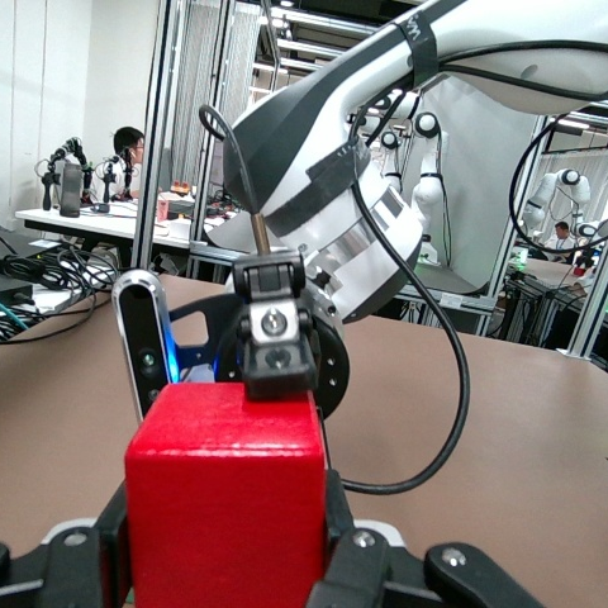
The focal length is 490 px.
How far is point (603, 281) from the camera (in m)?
1.336
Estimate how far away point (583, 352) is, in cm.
139.7
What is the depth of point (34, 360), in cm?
75.3
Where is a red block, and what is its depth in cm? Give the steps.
Position in the image: (224, 469)
Edge pixels: (127, 495), (323, 495)
Size in pixels = 323 − 127 = 196 px
True size ≈ 4.9 cm
Depth = focal length × true size ÷ size in pixels = 490 × 4.9 ÷ 196 = 12.2 cm
